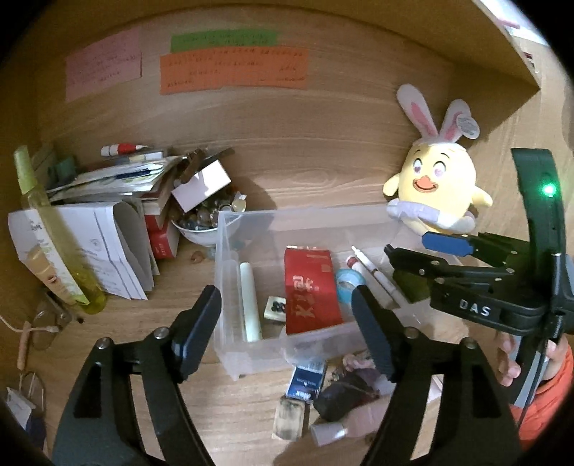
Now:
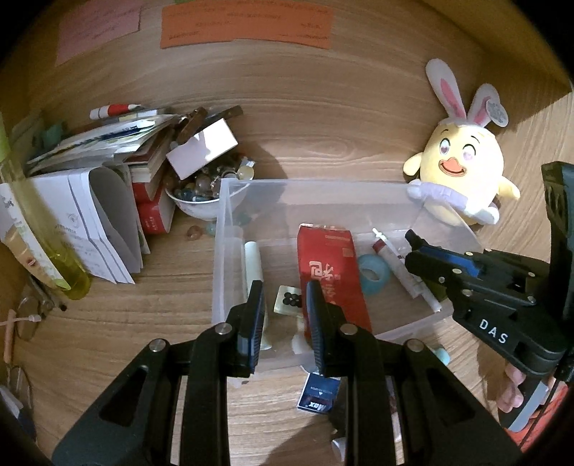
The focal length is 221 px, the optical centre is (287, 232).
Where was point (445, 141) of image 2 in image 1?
[417, 160]
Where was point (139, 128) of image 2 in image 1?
[149, 170]
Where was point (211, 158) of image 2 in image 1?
[209, 194]
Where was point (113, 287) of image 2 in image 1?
[127, 303]
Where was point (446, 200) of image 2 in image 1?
[418, 215]
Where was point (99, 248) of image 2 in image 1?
[118, 269]
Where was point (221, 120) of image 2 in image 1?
[217, 161]
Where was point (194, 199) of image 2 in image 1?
[197, 228]
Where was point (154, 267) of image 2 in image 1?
[163, 286]
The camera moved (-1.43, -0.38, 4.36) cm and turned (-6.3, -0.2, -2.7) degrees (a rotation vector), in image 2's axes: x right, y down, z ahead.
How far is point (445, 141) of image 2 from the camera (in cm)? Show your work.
Same point in image 1: (417, 160)
Lens distortion: too large to triangulate
Depth by eye ≈ 25.4 cm
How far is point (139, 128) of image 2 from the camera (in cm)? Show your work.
Same point in image 1: (149, 170)
Lens distortion: too large to triangulate
Depth by eye ≈ 14.0 cm
